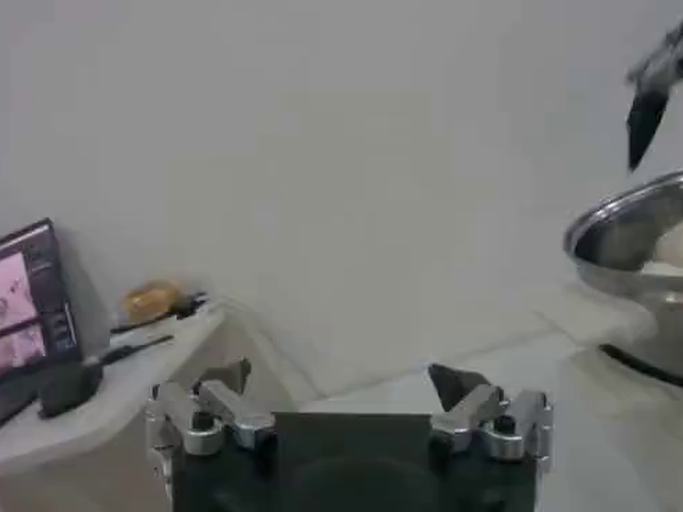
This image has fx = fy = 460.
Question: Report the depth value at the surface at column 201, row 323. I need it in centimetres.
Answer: Approximately 68.6 cm.

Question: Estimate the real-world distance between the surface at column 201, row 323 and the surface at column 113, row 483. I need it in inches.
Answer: Somewhere around 18.2 in.

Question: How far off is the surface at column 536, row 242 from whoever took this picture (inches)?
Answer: I'd estimate 26.8 in.

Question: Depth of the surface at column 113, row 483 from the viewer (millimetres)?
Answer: About 878 mm.

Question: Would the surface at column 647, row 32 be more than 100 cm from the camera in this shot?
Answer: No.

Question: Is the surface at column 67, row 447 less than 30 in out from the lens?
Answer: Yes.

